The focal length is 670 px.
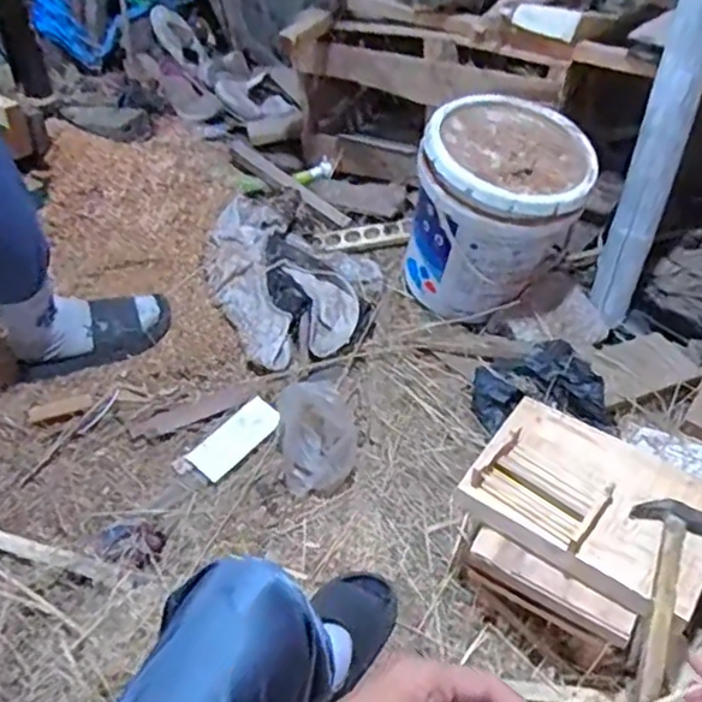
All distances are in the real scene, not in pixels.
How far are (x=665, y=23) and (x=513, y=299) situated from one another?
1.684 feet

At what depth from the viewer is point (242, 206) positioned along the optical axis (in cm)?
137.3

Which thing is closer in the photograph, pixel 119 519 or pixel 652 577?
pixel 652 577

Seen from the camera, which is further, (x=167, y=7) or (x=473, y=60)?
(x=167, y=7)

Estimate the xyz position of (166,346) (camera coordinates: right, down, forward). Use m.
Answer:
(-0.333, -0.008, 1.207)

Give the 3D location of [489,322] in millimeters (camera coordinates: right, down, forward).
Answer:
(266, -54, 1281)

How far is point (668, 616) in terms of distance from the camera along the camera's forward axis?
0.709 m

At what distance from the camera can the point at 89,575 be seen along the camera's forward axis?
91.0 cm

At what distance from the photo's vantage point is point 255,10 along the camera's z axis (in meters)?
1.837

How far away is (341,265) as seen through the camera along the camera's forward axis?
4.314ft

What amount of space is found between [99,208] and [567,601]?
112.6 cm

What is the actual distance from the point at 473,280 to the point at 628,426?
37.2cm

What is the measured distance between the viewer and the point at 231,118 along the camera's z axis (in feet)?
5.758

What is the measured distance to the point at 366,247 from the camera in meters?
1.459

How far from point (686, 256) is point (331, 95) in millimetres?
882

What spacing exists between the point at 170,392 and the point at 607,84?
3.456ft

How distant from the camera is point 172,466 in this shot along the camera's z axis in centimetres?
106.1

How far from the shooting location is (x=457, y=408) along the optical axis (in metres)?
1.170

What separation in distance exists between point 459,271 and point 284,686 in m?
0.937

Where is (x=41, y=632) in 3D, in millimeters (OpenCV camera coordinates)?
(-399, 363, 863)

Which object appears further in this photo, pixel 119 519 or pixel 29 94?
pixel 29 94

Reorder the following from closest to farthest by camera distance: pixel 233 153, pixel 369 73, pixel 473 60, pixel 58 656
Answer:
pixel 58 656
pixel 473 60
pixel 369 73
pixel 233 153

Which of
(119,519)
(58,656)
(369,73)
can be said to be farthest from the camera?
(369,73)
